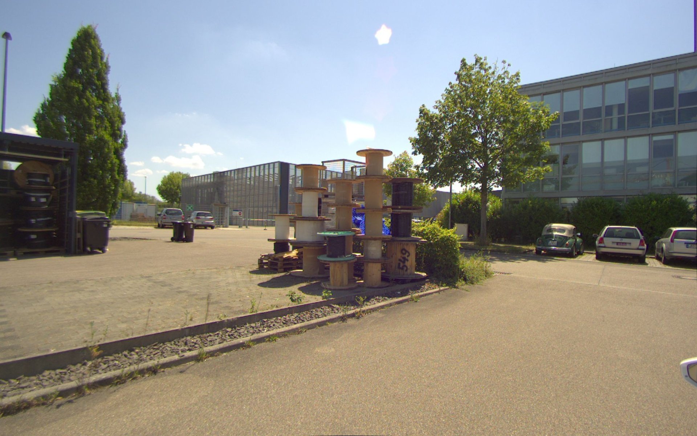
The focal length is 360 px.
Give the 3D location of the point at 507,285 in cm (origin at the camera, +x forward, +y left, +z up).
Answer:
(842, -367, -146)

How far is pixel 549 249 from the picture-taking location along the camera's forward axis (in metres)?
17.5

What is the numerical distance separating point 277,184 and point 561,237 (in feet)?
134

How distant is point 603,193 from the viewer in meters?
23.6

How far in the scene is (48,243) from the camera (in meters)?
12.2

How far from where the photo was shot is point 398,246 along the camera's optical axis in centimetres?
823

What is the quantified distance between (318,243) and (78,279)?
4.91m

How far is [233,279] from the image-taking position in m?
7.70

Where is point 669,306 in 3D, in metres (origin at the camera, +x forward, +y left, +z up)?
(6.50, -5.79, -1.51)

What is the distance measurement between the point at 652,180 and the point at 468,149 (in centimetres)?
1284

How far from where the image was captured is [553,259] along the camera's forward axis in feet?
46.4

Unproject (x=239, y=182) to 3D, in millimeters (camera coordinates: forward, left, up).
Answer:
(58036, 18122, 5985)

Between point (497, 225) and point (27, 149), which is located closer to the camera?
point (27, 149)

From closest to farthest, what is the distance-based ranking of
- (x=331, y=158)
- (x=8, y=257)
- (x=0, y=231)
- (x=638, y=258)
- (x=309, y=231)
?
(x=309, y=231) → (x=331, y=158) → (x=8, y=257) → (x=0, y=231) → (x=638, y=258)

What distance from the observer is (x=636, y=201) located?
63.6 feet

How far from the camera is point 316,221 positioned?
340 inches

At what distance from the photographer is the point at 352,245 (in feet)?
30.3

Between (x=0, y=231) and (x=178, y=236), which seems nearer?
(x=0, y=231)

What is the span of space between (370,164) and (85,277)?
6341 millimetres

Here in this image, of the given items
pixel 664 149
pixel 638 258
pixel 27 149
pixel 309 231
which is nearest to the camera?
pixel 309 231

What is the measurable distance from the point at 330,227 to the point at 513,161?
46.3 feet

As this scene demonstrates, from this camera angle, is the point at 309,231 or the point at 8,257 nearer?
the point at 309,231

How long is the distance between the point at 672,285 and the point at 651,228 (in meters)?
12.5
